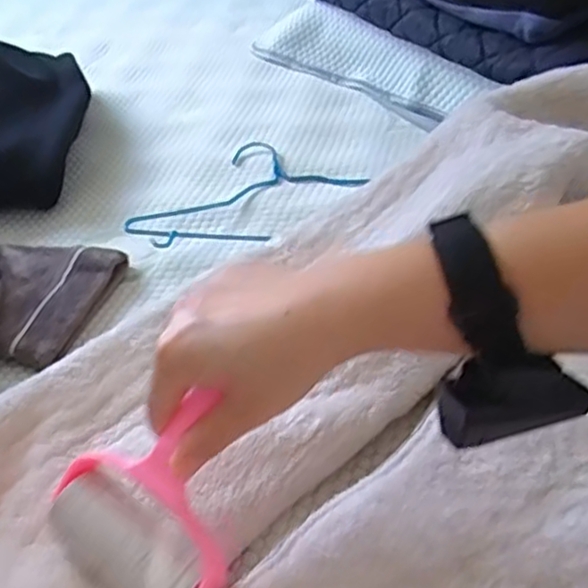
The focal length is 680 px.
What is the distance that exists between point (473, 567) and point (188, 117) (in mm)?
741

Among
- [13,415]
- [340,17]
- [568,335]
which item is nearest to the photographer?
[568,335]

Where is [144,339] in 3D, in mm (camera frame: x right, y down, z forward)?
(-121, 37, 541)

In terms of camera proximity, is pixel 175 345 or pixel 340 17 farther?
pixel 340 17

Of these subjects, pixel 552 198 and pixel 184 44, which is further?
pixel 184 44

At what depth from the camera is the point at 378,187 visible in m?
0.682

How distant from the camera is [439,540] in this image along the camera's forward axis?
0.396m

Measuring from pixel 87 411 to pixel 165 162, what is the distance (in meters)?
0.462

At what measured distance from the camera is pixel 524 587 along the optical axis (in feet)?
1.256

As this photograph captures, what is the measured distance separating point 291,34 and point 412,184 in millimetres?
552

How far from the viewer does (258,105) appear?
0.987 metres

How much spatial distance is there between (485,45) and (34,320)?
580 millimetres

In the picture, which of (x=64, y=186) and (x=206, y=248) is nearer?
(x=206, y=248)

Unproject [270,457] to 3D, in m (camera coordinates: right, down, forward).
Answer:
(-0.016, 0.107, 0.439)

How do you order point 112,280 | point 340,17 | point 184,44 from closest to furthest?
point 112,280, point 340,17, point 184,44

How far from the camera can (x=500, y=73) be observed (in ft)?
2.603

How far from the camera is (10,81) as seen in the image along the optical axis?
0.878 meters

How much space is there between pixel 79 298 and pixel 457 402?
400mm

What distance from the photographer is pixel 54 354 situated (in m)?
0.567

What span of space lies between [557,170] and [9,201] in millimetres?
572

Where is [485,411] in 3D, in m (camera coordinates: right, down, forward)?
(0.090, 0.056, 0.328)

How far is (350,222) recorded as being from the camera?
654mm

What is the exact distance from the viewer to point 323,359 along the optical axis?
325 millimetres
